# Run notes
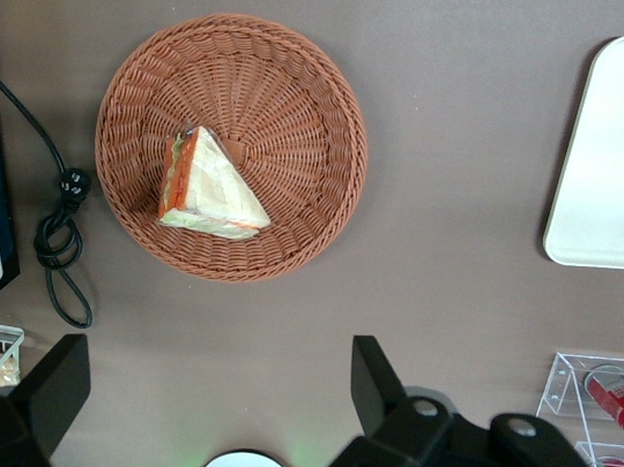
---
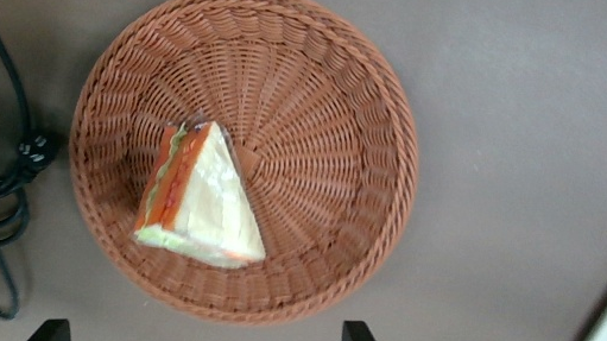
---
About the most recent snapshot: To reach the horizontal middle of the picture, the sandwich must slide right.
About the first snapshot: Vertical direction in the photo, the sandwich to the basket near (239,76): up.
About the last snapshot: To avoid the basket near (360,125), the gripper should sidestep left.
